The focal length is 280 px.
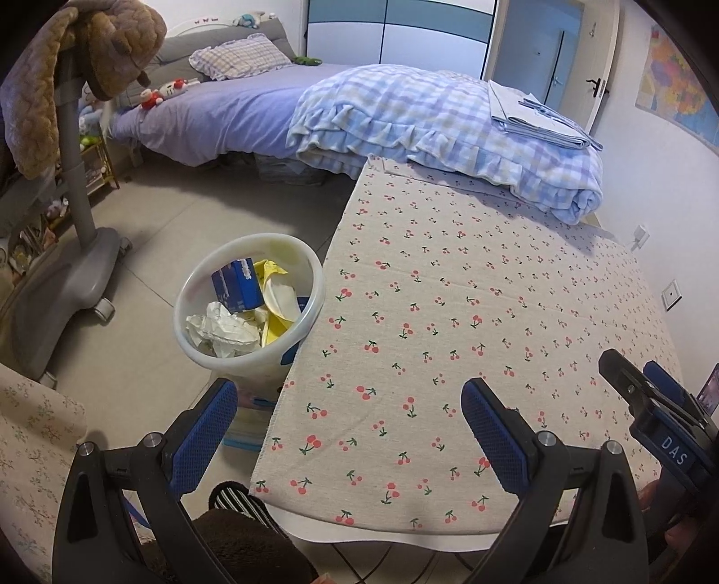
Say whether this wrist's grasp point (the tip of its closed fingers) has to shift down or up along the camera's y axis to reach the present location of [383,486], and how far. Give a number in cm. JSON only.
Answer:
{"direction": "down", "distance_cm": 11.5}

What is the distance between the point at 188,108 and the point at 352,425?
3.885ft

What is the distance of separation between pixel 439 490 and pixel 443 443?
0.045 metres

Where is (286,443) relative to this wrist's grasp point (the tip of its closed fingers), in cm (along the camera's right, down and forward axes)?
(-5.5, 8.2, 7.4)

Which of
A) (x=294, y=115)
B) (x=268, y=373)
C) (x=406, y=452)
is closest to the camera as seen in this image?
(x=406, y=452)

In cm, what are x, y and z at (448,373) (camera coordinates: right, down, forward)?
(9.7, 7.0, 25.8)

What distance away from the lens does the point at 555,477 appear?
4.6cm

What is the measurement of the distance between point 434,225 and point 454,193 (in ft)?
0.443

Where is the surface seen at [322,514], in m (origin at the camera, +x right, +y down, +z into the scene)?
(-0.023, 0.167, 0.171)

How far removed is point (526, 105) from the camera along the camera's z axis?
1.355ft

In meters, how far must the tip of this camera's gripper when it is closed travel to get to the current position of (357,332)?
0.149

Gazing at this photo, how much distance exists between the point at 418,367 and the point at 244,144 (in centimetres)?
85.2

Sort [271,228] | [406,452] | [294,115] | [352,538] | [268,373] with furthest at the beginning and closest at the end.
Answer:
[271,228] → [294,115] → [268,373] → [406,452] → [352,538]

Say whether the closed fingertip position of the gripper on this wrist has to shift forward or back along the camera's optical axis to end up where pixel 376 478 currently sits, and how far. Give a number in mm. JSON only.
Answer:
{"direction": "forward", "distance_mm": 64}

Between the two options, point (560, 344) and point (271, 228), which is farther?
point (271, 228)

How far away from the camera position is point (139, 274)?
0.703 meters

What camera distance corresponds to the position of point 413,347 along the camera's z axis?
0.275 metres

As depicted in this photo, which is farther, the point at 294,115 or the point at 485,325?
the point at 294,115

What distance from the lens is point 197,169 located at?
110.6 cm

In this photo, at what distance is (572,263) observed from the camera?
397 millimetres

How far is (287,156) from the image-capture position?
70.2cm

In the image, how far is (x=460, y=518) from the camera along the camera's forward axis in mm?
170

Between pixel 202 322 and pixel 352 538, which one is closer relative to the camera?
pixel 352 538

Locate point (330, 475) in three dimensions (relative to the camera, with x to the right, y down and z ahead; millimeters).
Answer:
(-17, 139, 192)

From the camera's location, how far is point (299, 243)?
33.4 centimetres

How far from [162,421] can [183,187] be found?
102.6cm

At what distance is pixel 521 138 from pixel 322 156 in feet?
1.565
